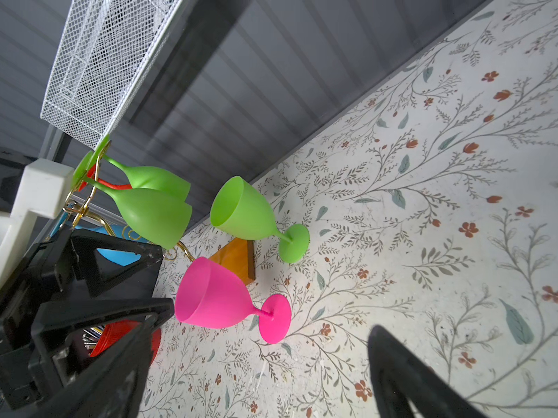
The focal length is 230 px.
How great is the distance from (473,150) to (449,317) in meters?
0.195

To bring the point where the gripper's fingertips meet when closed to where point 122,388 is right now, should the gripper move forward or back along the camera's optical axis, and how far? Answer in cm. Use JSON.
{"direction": "back", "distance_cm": 2.2}

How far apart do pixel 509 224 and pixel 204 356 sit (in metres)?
0.529

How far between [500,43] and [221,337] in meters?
0.645

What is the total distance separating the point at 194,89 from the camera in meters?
0.512

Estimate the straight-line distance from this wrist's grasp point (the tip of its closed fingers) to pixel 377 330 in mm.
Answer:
48

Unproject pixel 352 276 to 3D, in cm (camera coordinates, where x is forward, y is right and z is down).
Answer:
(35.0, 10.3, 9.1)

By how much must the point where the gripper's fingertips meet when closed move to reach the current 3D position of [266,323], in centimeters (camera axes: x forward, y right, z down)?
(32.1, -1.5, 13.9)

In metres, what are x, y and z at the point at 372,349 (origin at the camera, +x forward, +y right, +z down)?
(0.097, 0.036, 0.052)

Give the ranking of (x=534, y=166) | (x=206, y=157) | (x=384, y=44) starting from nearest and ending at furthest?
(x=534, y=166), (x=384, y=44), (x=206, y=157)

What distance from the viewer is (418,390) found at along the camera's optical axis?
73mm

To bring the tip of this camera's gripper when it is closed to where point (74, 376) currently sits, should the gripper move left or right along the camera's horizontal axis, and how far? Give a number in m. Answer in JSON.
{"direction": "left", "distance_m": 0.122}

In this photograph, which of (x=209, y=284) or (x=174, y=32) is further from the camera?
(x=174, y=32)

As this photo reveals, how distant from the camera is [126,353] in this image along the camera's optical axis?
7.2cm

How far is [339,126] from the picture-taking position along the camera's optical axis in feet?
1.702

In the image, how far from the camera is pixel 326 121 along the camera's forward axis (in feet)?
1.933

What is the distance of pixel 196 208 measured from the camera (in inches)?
32.60

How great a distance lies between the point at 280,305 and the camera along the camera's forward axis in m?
0.411

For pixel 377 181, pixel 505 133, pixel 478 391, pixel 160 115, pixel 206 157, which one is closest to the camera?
pixel 478 391

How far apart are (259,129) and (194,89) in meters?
0.177

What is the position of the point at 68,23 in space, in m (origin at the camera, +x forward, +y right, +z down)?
(0.352, -0.348, -0.288)

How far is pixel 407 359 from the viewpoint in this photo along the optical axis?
7.9 centimetres

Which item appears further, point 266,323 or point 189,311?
point 266,323

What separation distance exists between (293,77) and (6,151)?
485 mm

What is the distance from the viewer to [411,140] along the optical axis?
38.3 centimetres

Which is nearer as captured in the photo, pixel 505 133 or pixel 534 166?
pixel 534 166

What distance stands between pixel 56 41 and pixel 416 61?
697 millimetres
